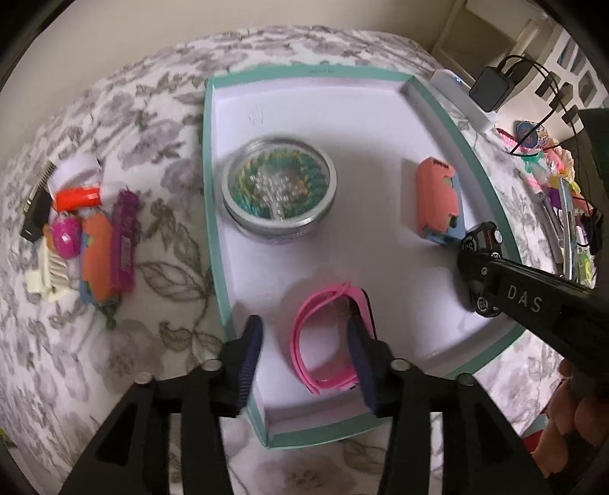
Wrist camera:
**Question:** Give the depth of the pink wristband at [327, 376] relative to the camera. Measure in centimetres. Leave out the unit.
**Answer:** 13.2

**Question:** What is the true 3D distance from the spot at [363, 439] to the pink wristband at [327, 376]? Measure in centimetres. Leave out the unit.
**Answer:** 5.9

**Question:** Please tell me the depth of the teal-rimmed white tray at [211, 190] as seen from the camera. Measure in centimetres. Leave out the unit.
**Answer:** 13.3

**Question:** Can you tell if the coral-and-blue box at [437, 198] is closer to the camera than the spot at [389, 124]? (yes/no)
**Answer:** yes

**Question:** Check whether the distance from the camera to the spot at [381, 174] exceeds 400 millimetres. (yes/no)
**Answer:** no

